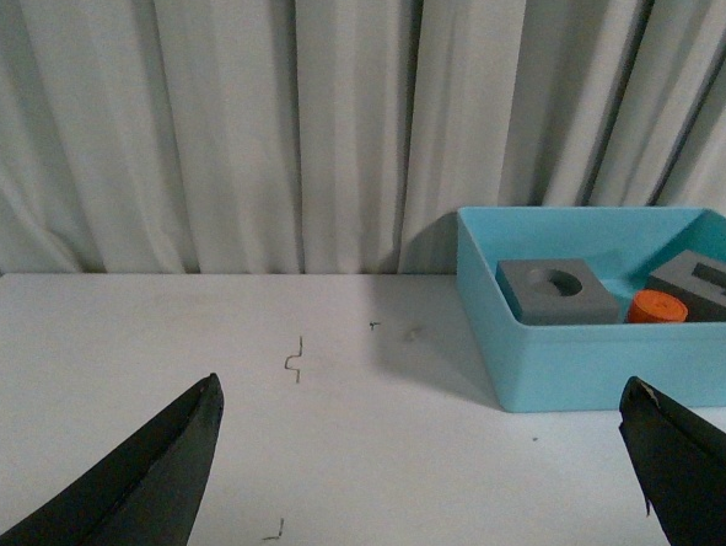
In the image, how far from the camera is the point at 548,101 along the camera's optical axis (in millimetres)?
530

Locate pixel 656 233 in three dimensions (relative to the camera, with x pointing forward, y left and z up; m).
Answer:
(0.598, -0.363, 0.049)

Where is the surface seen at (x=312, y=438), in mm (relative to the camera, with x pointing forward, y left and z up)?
(412, 42, -139)

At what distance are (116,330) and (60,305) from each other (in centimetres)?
9.5

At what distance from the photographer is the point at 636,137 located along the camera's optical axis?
0.536 m

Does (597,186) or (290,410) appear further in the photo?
(597,186)

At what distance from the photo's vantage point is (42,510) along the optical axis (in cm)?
6.5

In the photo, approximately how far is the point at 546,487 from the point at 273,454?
21.6 cm

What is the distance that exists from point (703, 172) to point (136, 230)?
671mm

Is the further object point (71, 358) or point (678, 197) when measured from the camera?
point (678, 197)

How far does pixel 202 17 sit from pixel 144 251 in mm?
285

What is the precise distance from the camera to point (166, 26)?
1.521 feet

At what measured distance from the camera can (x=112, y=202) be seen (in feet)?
1.850

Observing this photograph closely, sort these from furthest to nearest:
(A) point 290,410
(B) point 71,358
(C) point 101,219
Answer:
1. (C) point 101,219
2. (B) point 71,358
3. (A) point 290,410

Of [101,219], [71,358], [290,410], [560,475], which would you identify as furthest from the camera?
[101,219]

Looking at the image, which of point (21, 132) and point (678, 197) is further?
point (678, 197)

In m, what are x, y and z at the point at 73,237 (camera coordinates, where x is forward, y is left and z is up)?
(0.612, 0.362, 0.044)

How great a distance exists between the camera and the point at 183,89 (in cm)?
49.4

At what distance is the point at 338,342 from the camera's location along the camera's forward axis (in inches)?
20.47

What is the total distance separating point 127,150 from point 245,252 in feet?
0.567

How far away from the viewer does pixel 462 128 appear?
20.42 inches

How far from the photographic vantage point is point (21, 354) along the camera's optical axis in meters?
0.498

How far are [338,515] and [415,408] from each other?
12.3cm
